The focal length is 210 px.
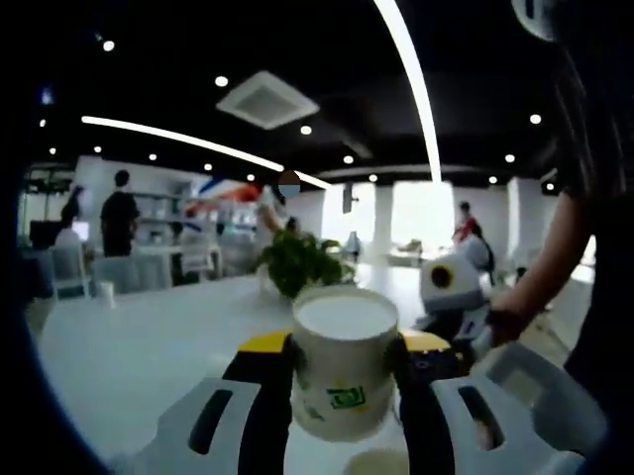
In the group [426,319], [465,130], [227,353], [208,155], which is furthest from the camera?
[208,155]

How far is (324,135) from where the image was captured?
3620 millimetres

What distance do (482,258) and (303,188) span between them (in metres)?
6.654

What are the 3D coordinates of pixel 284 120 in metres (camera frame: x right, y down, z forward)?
(-0.706, -1.583, 2.305)

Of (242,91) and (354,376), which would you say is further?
(242,91)

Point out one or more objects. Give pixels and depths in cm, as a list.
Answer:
- potted plant (297,263): 71.9 cm
- white paper cup (343,370): 8.2 cm

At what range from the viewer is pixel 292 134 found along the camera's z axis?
11.686 ft

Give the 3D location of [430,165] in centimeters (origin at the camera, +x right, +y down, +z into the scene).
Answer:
(204.9, -176.8, 424.5)

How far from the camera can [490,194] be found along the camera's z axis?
4.326 metres

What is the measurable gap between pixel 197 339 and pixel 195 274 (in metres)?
2.456

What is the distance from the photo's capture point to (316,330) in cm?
8.7

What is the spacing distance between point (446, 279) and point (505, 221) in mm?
5663

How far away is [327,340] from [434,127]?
12.361 ft

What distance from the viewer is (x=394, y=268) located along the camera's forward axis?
72.12 inches

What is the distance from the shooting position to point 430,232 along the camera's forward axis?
4.983m

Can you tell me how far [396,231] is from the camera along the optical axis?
5330 mm

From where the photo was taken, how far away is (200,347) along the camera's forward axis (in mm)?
403

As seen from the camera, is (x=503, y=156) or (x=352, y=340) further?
(x=503, y=156)
